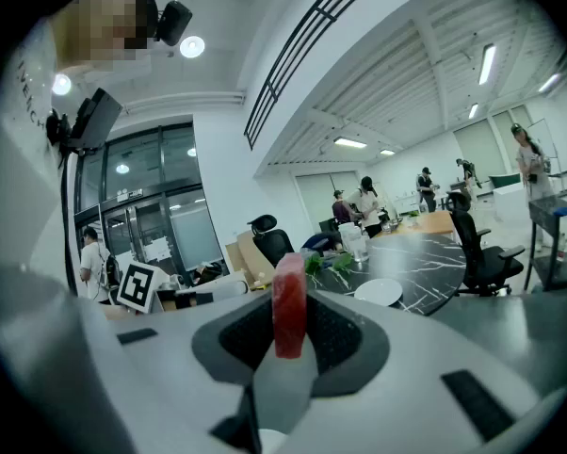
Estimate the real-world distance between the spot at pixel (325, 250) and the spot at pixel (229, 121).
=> About 4.012 metres apart.
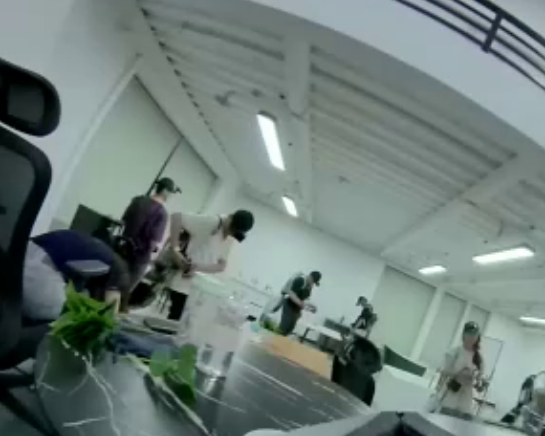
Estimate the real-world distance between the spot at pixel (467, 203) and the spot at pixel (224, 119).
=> About 3.413 metres apart.
